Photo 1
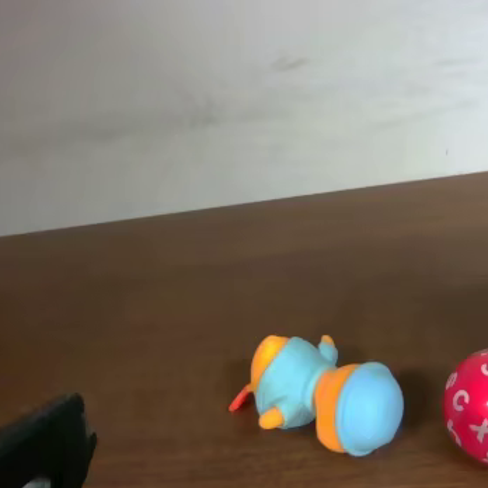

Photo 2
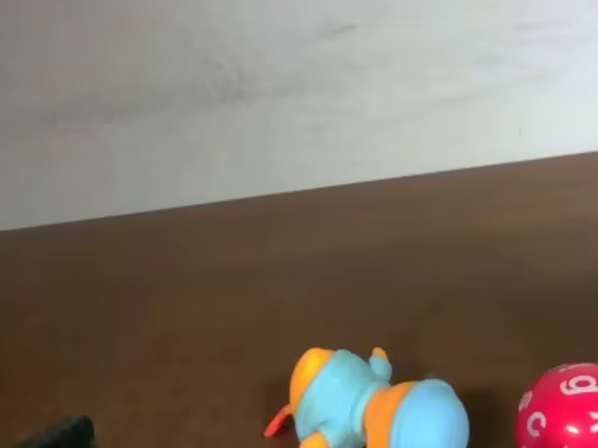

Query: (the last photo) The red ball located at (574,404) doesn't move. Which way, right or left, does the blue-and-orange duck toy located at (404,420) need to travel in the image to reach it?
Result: Right.
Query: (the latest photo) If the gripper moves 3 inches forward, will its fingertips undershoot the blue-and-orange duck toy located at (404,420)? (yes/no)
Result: Yes.
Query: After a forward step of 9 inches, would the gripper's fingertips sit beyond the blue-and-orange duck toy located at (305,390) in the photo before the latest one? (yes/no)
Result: Yes.
